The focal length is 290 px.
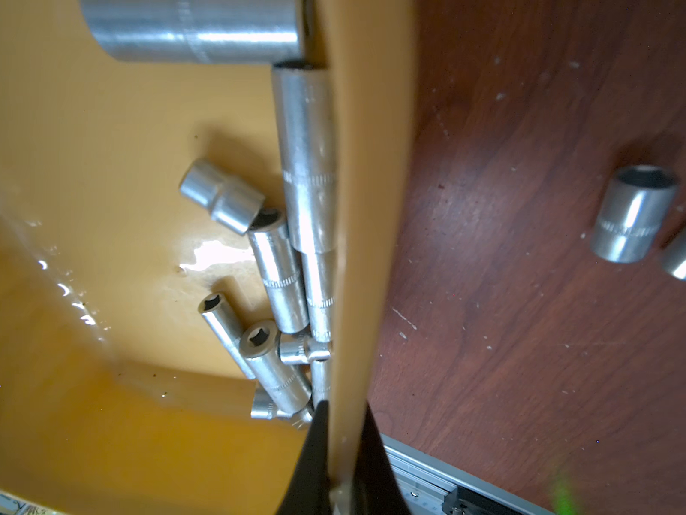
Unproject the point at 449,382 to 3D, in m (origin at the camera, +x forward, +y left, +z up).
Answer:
(0.187, -0.069, -0.075)

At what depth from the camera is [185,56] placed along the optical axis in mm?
77

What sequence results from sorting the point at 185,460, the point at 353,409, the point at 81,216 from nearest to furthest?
1. the point at 353,409
2. the point at 81,216
3. the point at 185,460

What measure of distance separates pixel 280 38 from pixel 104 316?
0.186m

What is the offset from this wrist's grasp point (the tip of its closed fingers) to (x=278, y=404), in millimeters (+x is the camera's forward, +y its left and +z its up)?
(81, 41, -34)

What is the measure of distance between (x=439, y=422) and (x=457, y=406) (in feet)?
0.112

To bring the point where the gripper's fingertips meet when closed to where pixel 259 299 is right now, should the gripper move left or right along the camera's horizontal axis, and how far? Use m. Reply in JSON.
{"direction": "left", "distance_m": 0.047}

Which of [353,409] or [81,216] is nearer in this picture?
[353,409]

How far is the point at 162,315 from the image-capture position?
0.174m

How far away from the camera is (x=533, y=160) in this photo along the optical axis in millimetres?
92

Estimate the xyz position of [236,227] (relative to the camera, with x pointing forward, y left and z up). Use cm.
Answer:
(10.6, 3.9, 1.0)

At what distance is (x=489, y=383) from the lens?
172 mm

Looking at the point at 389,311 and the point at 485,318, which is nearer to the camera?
the point at 485,318

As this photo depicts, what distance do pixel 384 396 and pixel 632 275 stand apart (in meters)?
0.180

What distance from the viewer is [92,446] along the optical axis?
180mm

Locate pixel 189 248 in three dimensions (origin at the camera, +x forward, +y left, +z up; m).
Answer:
(0.138, 0.073, 0.004)

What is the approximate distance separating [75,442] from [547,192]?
0.895 feet

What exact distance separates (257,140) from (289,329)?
0.275 feet

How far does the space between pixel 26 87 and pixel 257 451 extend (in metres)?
0.210

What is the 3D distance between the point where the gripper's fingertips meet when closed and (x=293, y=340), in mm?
61

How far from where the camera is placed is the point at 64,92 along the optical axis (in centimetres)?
9.9

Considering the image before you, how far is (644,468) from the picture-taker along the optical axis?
0.545 ft

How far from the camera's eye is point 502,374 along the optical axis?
0.534 feet

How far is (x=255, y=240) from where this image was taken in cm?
11.0

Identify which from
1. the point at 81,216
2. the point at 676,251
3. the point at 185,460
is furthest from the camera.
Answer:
the point at 185,460

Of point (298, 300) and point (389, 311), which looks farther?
point (389, 311)

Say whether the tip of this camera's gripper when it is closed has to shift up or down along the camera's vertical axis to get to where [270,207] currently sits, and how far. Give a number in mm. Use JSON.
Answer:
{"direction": "up", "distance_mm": 68}
